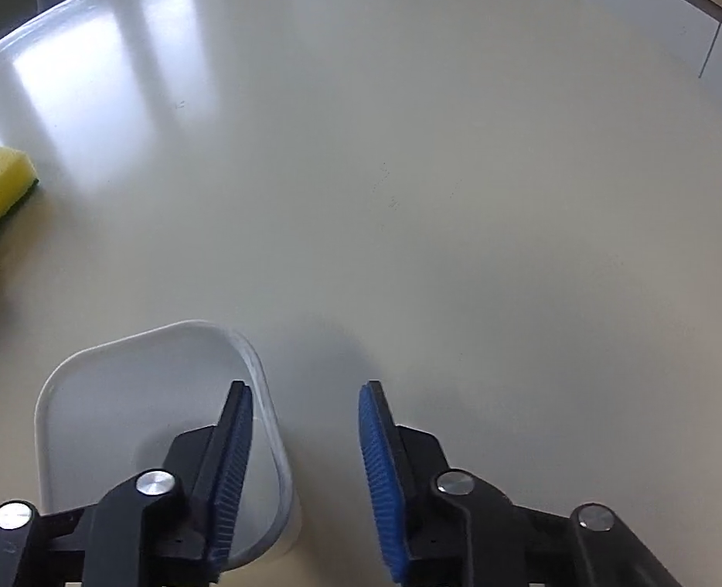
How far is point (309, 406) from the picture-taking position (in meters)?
0.167

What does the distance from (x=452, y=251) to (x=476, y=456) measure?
88 mm

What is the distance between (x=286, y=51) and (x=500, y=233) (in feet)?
0.660

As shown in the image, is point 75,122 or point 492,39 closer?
point 75,122

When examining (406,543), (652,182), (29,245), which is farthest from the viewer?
(652,182)

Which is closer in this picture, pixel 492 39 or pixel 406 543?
pixel 406 543

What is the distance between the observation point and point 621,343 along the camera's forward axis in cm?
17.9

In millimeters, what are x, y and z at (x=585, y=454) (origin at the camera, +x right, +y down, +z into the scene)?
(84, 59, 156)

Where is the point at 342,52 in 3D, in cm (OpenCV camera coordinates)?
(-1.0, -16.4, 29.6)

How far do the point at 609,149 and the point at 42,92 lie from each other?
1.335 feet

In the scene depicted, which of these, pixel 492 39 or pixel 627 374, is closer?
pixel 627 374

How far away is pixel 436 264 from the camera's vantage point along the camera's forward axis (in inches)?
7.87

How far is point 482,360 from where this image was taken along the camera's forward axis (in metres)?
0.176

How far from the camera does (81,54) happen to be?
1.061 feet

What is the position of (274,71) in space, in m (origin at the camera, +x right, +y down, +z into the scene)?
(-0.054, -0.144, 0.284)

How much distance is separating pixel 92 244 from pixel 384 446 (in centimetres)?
18.5

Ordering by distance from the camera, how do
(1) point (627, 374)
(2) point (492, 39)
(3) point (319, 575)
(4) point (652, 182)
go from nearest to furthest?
1. (3) point (319, 575)
2. (1) point (627, 374)
3. (4) point (652, 182)
4. (2) point (492, 39)

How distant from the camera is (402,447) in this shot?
0.307ft

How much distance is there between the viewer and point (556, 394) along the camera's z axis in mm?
169

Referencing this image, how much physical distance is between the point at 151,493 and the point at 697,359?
0.703 ft

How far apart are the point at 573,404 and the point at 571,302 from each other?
45mm

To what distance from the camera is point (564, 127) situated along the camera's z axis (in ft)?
0.830

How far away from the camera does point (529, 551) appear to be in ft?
0.221
